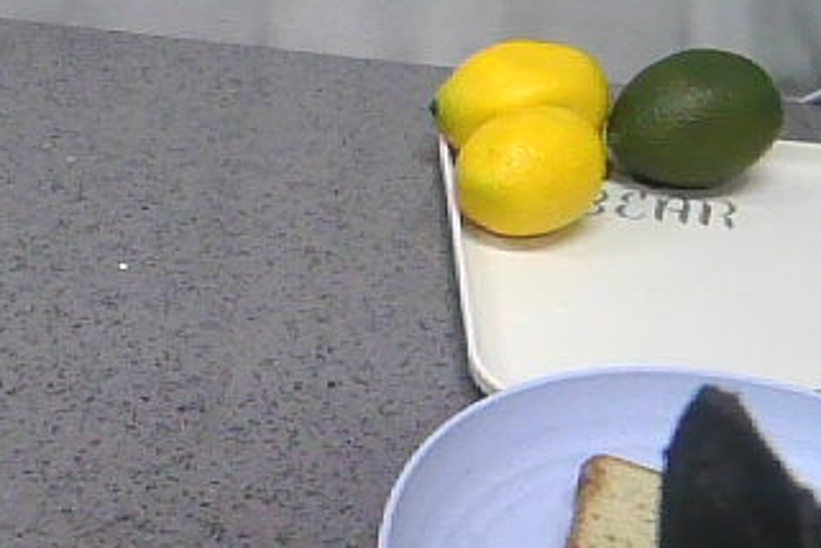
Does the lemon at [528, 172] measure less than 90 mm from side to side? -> yes
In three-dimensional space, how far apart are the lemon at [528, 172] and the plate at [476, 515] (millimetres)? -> 197 mm
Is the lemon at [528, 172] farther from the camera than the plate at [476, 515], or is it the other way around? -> the lemon
